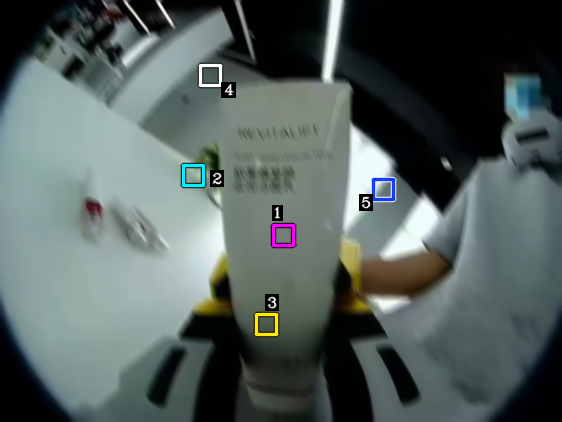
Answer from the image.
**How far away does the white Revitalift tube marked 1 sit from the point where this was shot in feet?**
Approximately 0.2 feet

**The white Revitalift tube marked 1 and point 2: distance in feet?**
Approximately 4.2 feet

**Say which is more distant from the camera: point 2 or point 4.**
Point 4

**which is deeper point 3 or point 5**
Point 5

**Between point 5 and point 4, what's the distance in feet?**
Approximately 12.0 feet

